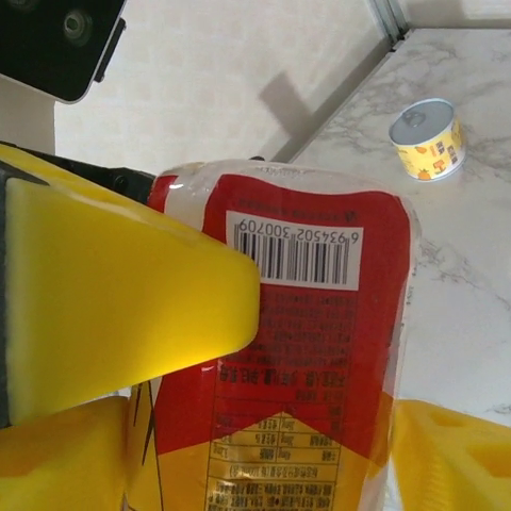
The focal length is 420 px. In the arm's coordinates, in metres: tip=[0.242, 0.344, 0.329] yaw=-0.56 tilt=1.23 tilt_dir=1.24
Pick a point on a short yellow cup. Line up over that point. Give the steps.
Short yellow cup: at (429, 139)
Going straight down, the gripper lands at: (262, 420)
Error right in the picture ~ 0.067 m
Error up in the picture ~ 0.371 m
Picture right, in the arm's axes = (cos(yaw), sin(yaw)) = (cos(-0.56), sin(-0.56)) = (0.847, -0.531)
Picture up, in the arm's axes = (-sin(yaw), cos(yaw)) = (0.531, 0.847)
Move = error right * picture right + error up * picture up = 0.067 * (0.847, -0.531) + 0.371 * (0.531, 0.847) = (0.254, 0.279) m
New position = tip + move = (0.242, 0.344) + (0.254, 0.279) = (0.496, 0.623) m
Length of the move = sqrt(0.254**2 + 0.279**2) = 0.377 m
Lined up already (within 0.02 m)? 0.377 >= 0.02, so no
